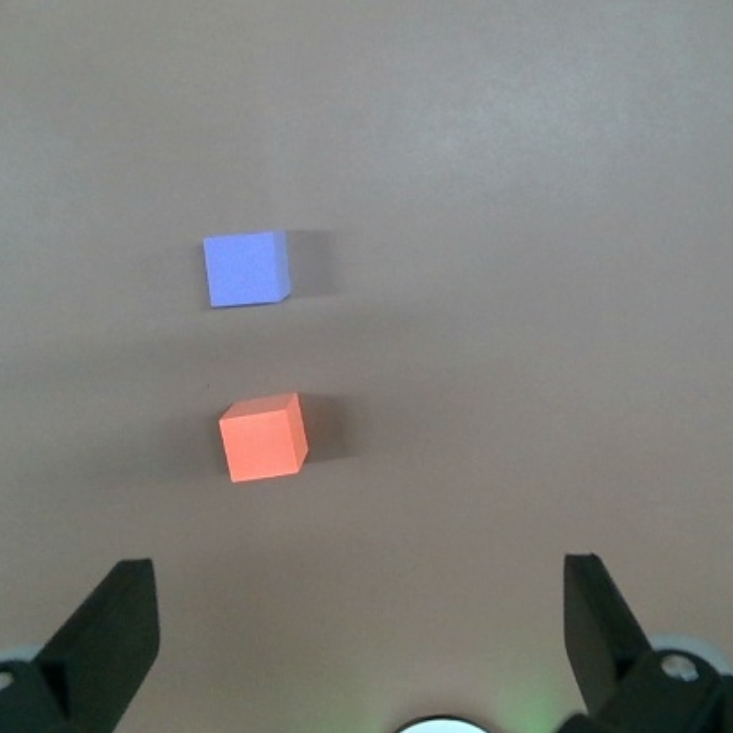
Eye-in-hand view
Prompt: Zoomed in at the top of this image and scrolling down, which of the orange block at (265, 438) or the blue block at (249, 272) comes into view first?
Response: the blue block

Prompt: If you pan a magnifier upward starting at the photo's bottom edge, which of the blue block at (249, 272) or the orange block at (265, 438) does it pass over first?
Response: the orange block

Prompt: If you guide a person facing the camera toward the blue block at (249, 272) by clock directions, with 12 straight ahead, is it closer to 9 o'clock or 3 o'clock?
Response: 3 o'clock

